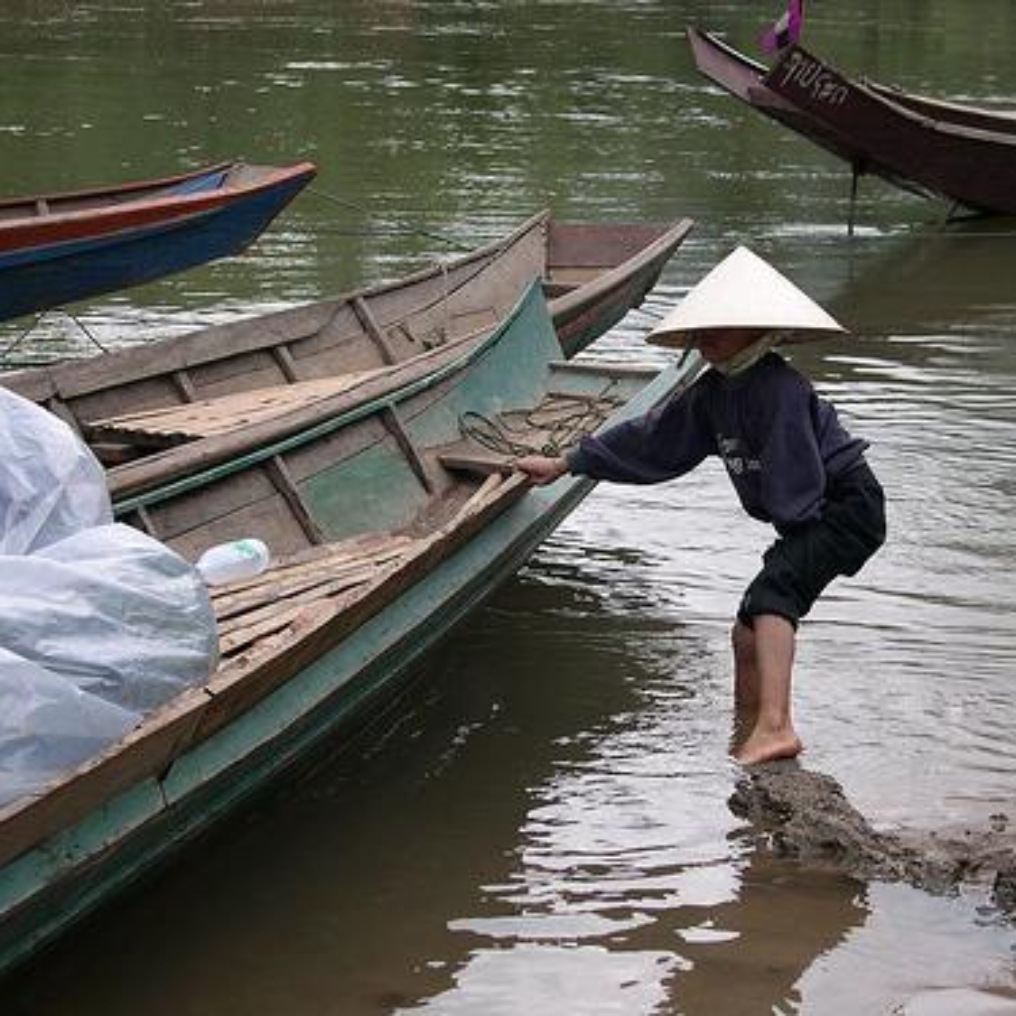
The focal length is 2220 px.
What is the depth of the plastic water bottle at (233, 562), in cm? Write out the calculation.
Edges: (198, 570), (269, 551)
Real size ≈ 17.1 cm
Size in the image = sqrt((269 - 198)^2 + (570 - 551)^2) = 73 px
Depth = focal length * real size / size in the image = 2220 * 17.1 / 73 = 520.0 cm
